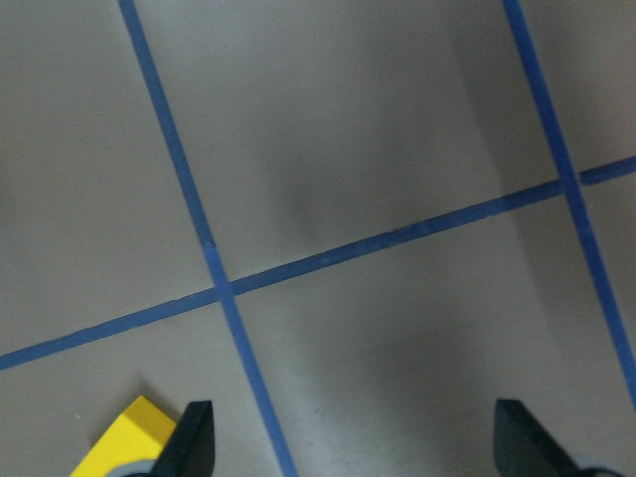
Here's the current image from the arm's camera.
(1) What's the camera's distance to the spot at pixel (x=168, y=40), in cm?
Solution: It's roughly 31 cm from the lens.
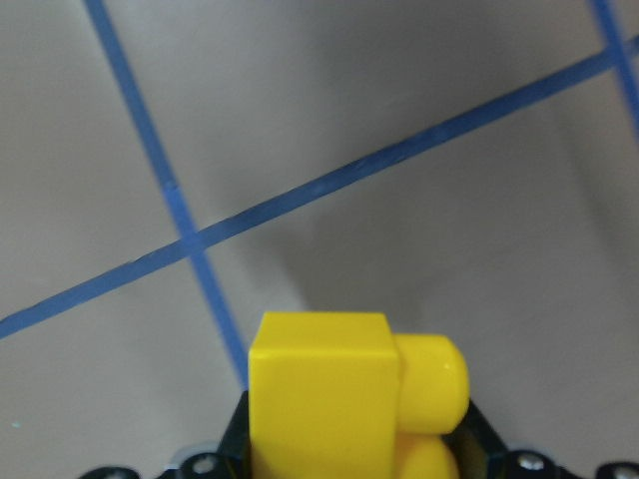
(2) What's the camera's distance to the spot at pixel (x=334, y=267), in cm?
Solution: It's roughly 25 cm from the lens.
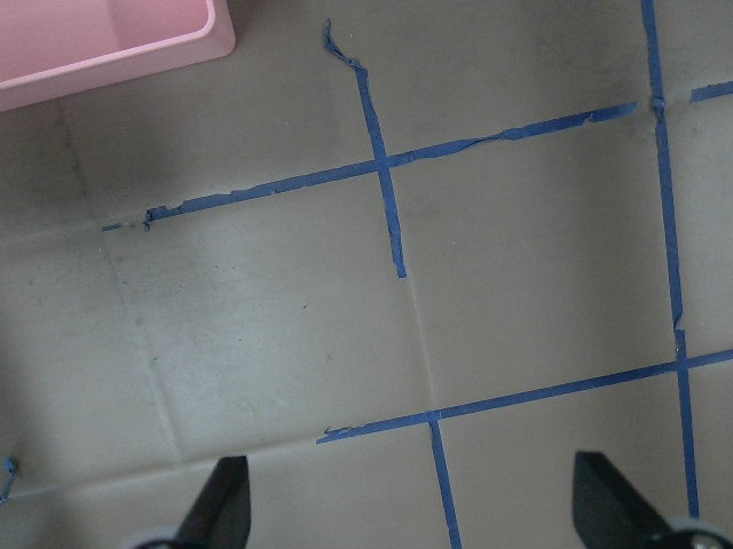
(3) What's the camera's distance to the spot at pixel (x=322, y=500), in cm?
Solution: It's roughly 53 cm from the lens.
